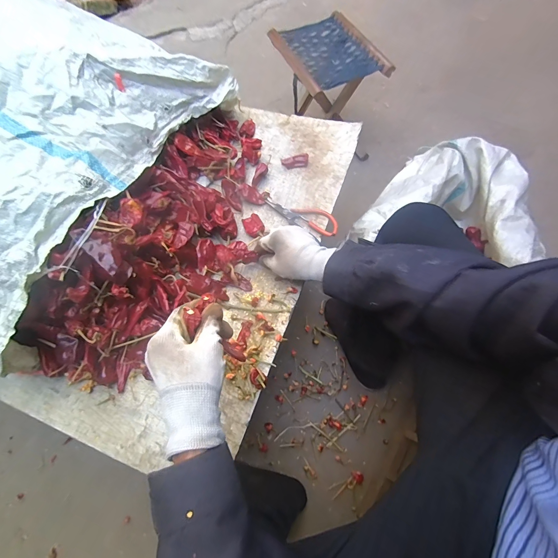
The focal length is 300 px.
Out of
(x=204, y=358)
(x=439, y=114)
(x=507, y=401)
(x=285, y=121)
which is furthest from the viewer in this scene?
(x=439, y=114)

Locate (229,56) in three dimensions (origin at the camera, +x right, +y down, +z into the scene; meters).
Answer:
(-0.230, -1.044, 1.409)

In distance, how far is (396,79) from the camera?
4.179 feet

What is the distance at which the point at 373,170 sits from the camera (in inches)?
41.21

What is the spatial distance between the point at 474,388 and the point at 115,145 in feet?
2.071

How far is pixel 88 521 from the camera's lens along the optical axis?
0.677 m

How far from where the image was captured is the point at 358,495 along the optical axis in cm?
67.5

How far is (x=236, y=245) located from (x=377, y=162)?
737mm

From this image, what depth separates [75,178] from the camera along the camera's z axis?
1.432 feet

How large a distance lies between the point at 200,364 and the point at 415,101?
132.0cm

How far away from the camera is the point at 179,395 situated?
277 mm

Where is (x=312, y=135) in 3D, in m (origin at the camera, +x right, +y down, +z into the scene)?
(0.080, -0.338, 0.705)

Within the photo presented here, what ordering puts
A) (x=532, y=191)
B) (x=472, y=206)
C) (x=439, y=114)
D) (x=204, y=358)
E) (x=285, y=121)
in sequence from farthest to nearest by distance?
(x=439, y=114) → (x=532, y=191) → (x=472, y=206) → (x=285, y=121) → (x=204, y=358)

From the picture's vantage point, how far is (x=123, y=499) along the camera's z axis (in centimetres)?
70.3

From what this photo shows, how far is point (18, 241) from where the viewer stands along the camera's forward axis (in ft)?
1.350

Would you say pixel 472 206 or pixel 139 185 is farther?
pixel 472 206

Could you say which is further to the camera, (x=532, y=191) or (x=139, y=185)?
(x=532, y=191)

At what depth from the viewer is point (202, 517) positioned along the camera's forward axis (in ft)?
0.789

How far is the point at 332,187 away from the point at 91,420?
0.604m

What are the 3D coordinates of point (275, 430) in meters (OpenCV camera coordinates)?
(-0.010, 0.370, 0.734)

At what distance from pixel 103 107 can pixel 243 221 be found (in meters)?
0.302

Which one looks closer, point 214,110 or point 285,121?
point 214,110

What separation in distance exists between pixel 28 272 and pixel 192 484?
356mm
